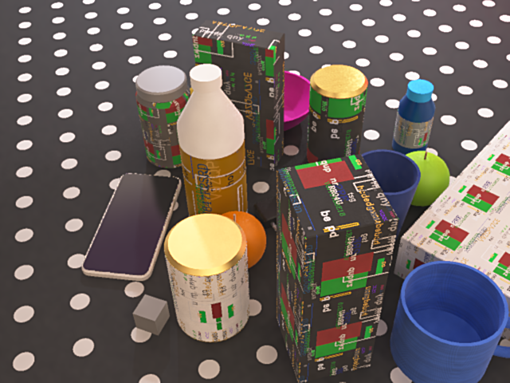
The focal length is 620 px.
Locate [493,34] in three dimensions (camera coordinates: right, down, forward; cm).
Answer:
(39.0, -25.6, 100.9)

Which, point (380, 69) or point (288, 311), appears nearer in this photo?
point (288, 311)

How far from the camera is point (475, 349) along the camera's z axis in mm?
512

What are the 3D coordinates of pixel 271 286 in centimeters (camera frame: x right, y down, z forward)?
(1.7, 9.9, 65.1)

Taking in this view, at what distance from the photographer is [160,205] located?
0.730m

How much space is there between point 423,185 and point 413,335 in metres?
0.212

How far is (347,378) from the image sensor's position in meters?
0.572

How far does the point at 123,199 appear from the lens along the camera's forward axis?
0.738 meters

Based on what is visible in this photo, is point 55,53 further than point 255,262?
Yes

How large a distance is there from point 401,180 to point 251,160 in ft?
0.655

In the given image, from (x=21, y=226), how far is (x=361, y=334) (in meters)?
0.418

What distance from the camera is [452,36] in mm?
1009

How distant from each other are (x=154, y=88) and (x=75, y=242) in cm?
19.8

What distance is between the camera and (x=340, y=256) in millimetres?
455

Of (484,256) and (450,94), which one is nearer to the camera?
(484,256)

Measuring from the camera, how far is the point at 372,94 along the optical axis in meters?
0.896

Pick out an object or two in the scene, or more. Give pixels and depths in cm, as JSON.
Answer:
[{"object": "can", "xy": [335, 112], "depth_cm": 70.4}, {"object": "block", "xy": [151, 314], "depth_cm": 59.9}]

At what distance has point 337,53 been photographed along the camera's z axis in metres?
0.980
